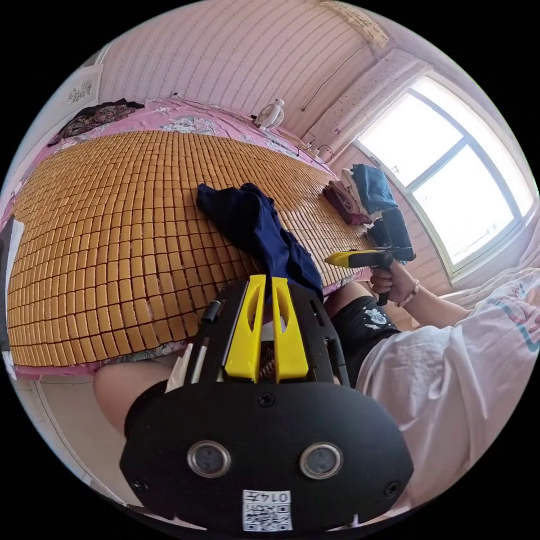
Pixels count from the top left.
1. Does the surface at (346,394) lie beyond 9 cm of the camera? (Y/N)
N
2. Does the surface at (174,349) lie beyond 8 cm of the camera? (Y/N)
Y
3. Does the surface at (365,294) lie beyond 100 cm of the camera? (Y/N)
N
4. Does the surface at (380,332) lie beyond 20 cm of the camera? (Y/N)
Y
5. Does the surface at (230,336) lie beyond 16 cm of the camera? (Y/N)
N
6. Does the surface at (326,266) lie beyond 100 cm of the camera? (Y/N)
N
